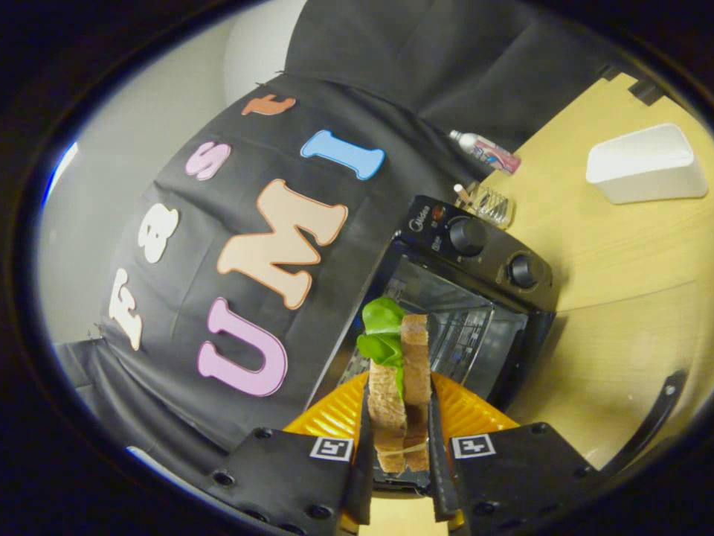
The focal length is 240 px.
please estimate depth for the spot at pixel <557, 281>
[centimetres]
20.6
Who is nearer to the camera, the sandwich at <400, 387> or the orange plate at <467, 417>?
orange plate
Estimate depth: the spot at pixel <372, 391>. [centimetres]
10.0
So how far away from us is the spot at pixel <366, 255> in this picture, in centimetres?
72.3
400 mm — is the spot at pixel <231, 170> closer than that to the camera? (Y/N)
N.
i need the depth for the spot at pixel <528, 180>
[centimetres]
38.2
